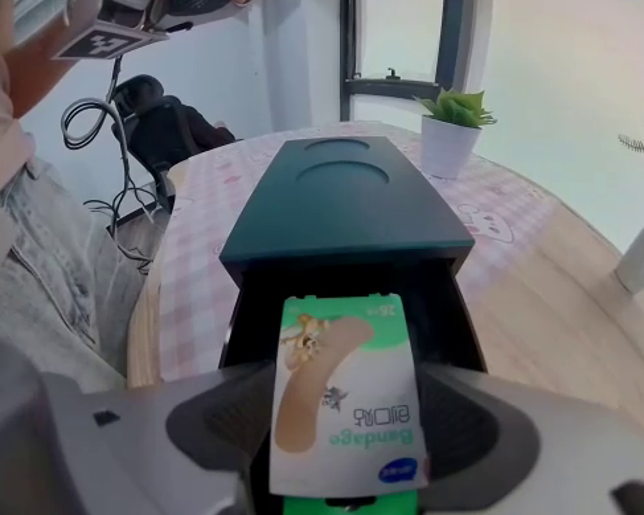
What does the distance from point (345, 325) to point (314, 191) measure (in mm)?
105

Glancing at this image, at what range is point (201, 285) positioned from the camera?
189 mm

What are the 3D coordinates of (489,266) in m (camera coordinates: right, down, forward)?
(0.180, 0.009, 0.172)

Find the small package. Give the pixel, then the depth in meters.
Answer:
(345,391), 0.080 meters

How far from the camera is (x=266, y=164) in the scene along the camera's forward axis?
0.411m

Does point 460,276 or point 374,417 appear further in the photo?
point 460,276

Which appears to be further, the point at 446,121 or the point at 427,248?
the point at 446,121

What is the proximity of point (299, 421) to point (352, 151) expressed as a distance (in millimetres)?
247

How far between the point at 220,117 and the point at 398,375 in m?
2.309

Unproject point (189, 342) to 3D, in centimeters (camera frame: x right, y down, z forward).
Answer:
(-11.3, 6.9, 14.7)

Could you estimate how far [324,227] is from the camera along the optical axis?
12.0 cm

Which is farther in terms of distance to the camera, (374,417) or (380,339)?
(380,339)

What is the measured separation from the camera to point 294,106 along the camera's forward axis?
149.9 cm

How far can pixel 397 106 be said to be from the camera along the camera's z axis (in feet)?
3.303

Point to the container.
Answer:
(343,208)

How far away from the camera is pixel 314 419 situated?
0.073 m

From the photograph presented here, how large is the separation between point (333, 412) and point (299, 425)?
1.6 cm

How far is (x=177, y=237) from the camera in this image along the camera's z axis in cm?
25.5

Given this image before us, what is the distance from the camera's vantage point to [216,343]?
0.145 m
